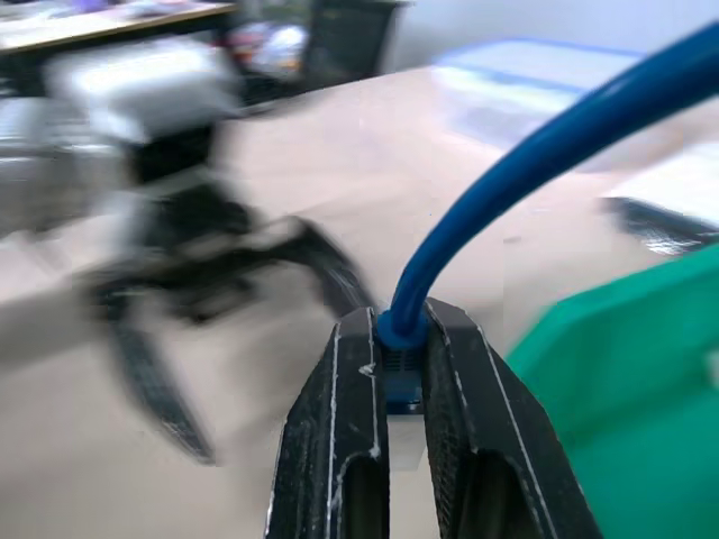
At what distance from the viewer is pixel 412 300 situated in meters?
0.075

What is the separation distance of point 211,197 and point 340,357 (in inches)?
4.87

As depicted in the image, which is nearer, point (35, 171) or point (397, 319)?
point (397, 319)

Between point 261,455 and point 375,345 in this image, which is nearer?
point 375,345

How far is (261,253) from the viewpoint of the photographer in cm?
19.1

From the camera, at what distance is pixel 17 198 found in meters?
0.197

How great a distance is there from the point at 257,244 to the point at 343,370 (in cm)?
12.9

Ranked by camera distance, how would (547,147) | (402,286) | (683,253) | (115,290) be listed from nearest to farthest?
(547,147)
(402,286)
(115,290)
(683,253)

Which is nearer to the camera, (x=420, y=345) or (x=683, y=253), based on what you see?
(x=420, y=345)

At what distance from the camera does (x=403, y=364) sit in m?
0.085

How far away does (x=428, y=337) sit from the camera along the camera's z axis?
0.082m

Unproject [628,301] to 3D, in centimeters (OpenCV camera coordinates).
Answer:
(10.1, 1.2, 16.2)

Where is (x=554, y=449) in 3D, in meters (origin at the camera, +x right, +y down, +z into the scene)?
(0.027, 0.025, 0.060)

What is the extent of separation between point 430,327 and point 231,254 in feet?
0.405

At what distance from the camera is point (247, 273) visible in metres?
0.191

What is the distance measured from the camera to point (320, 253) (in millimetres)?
197

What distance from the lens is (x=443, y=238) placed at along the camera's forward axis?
66 millimetres

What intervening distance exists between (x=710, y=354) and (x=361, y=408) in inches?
7.88

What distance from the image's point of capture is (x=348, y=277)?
7.54 inches

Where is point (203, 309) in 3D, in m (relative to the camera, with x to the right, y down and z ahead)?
(-0.065, 0.017, 0.192)

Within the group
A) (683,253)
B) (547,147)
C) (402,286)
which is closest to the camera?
(547,147)

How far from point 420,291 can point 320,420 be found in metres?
0.026

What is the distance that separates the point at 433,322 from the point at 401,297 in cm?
1.0
